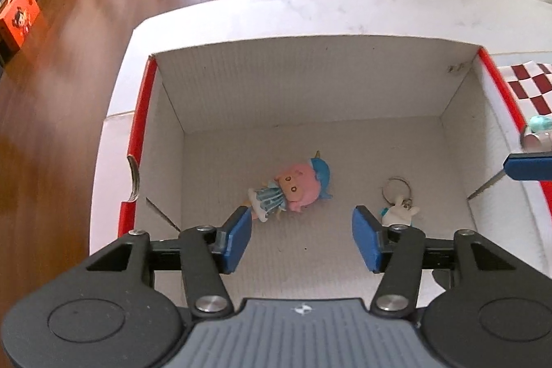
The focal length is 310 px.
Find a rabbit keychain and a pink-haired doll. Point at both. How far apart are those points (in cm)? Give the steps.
Rabbit keychain: pixel (398, 209), depth ≈ 24.7 cm
Pink-haired doll: pixel (291, 190), depth ≈ 24.0 cm
Difference across the image ≈ 9.1 cm
Depth difference = 24.7 − 24.0 = 0.7 cm
Distance = √(difference across the image² + depth difference²) = √(9.1² + 0.7²) = 9.1 cm
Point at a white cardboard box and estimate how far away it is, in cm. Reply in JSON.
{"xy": [306, 79], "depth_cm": 25.3}
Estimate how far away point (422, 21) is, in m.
0.418
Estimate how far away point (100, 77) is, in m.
1.310
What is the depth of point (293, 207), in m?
0.243
